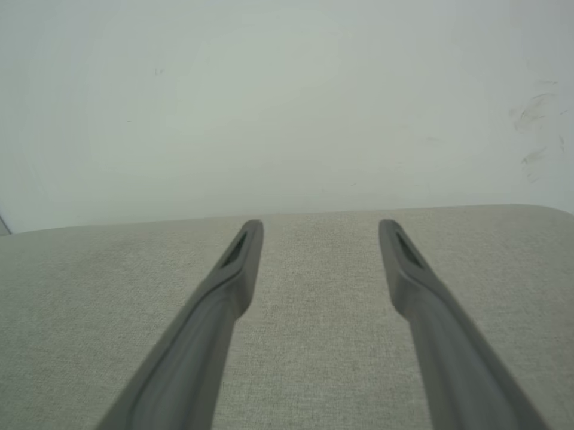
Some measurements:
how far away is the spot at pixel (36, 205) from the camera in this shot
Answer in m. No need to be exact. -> 0.88
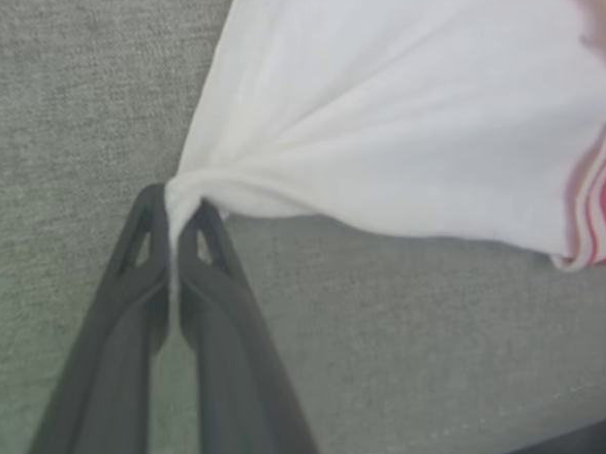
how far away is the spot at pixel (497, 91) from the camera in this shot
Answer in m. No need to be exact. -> 0.14
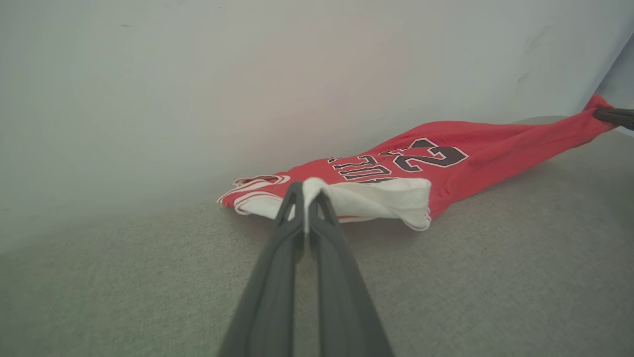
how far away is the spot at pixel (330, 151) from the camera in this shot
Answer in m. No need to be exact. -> 0.49
